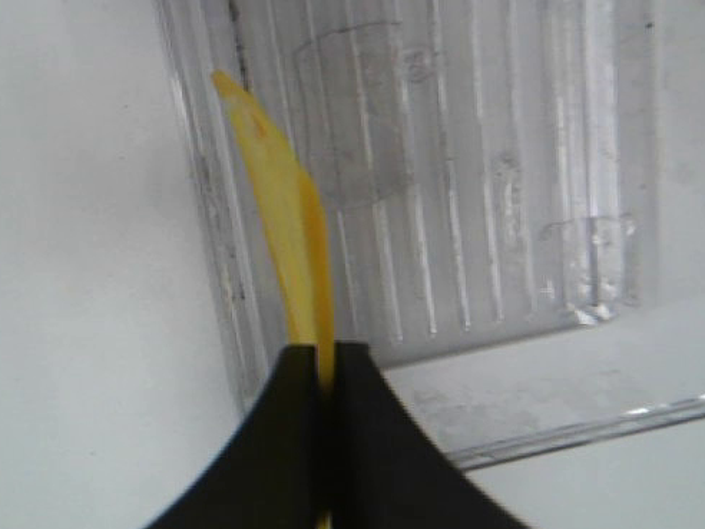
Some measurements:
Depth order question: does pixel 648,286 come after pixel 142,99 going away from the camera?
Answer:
Yes
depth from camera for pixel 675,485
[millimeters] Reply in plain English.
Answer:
Roughly 268 mm from the viewpoint.
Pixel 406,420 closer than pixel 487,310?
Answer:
Yes
